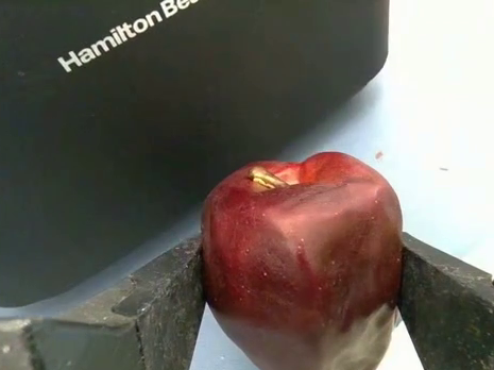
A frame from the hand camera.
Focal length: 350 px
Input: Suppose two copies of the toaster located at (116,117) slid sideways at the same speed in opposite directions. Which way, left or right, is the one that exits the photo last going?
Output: right
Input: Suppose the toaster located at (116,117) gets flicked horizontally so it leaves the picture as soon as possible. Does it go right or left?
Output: left
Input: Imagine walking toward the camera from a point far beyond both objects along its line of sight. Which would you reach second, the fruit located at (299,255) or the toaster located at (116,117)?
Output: the fruit
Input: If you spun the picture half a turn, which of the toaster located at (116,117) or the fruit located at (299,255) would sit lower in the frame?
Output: the toaster
